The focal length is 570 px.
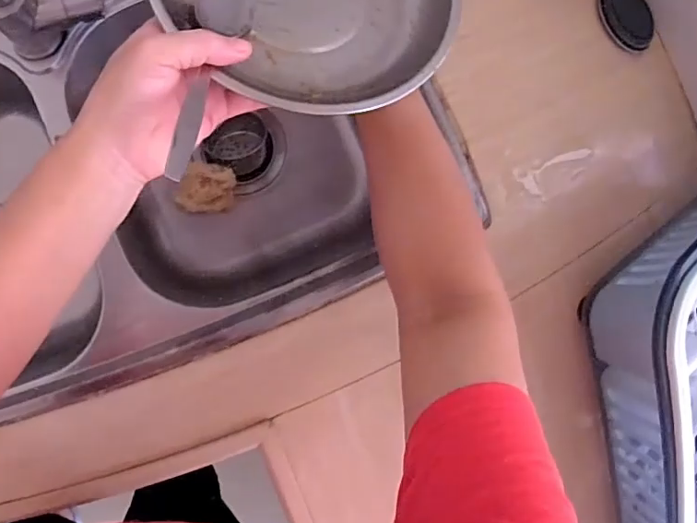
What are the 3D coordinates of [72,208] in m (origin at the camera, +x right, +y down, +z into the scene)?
(-0.143, -0.027, 0.268)

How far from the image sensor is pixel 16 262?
0.838 ft

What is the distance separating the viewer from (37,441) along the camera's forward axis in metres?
0.429

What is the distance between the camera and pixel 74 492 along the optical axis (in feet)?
1.438

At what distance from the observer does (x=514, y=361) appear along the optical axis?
35.1cm

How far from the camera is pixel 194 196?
1.889 ft

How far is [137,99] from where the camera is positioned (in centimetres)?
26.6

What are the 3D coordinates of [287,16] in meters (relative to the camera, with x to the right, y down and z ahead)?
(-0.034, -0.158, 0.344)

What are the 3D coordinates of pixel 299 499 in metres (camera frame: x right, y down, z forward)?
(-0.031, 0.214, 0.480)

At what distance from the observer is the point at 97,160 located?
26.8 cm

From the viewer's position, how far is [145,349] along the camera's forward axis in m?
0.458

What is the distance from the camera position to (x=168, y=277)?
569mm
